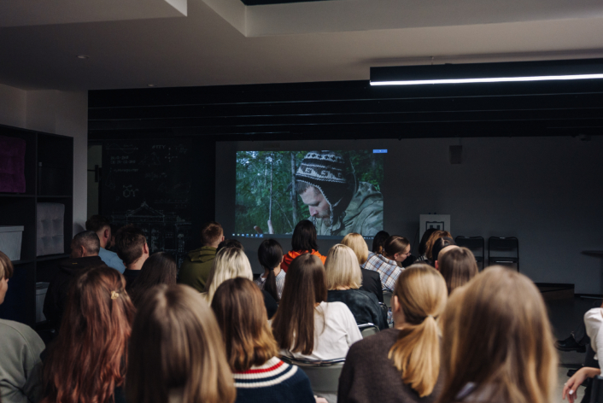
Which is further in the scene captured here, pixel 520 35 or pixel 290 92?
pixel 290 92

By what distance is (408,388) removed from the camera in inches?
63.9

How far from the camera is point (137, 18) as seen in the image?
3186 millimetres

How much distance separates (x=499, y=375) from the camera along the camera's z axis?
931 millimetres

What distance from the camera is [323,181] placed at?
10.2 m

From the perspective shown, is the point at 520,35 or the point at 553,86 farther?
the point at 553,86

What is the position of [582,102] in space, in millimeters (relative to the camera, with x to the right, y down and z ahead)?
(3601, -1277, 6469)

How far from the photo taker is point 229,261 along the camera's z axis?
10.2 ft

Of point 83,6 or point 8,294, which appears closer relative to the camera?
point 83,6

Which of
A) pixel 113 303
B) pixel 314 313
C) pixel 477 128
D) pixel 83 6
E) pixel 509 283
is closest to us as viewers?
pixel 509 283

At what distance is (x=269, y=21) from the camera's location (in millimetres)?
3941

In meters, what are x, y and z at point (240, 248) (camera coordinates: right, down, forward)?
(-0.40, 0.31, 3.37)

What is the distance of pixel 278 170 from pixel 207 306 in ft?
30.5

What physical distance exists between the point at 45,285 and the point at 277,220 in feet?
18.8

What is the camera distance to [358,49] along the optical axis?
4.16 meters

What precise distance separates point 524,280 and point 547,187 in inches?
384

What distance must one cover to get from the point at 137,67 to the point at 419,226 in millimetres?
6744

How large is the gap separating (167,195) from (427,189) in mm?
5008

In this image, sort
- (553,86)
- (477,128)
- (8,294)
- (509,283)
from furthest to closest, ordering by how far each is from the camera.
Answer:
(477,128), (553,86), (8,294), (509,283)

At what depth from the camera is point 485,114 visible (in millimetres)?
7499

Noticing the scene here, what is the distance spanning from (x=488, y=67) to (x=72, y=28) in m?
3.29

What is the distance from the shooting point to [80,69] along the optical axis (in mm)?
4720

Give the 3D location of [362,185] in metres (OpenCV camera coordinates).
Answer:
(1.22, -0.31, 10.11)
